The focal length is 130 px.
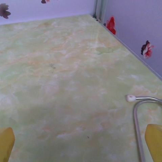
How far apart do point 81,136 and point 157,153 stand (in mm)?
107

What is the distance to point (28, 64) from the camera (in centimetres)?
26.4

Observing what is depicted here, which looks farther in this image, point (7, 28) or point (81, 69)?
point (7, 28)

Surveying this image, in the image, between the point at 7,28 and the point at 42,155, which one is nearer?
the point at 42,155

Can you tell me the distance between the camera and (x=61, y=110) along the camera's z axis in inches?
7.80

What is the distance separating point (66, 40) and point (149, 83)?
214mm

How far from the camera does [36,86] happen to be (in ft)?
0.742

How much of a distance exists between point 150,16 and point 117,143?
30.6 cm

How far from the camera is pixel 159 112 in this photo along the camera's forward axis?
20.7cm

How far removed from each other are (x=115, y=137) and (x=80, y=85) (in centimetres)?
10.1

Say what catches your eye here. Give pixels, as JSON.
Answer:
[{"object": "grey cable", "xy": [136, 118]}]

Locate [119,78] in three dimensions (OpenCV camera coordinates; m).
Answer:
(0.072, -0.004, 0.252)

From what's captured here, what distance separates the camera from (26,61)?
0.882 ft

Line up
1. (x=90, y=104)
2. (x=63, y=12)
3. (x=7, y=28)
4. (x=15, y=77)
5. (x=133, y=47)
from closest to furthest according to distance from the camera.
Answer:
(x=90, y=104) < (x=15, y=77) < (x=7, y=28) < (x=133, y=47) < (x=63, y=12)

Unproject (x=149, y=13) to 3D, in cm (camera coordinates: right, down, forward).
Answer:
(16.6, -16.3, 32.3)

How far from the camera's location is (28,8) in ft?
1.323

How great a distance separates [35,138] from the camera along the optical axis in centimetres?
16.8

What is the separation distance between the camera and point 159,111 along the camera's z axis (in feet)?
0.681
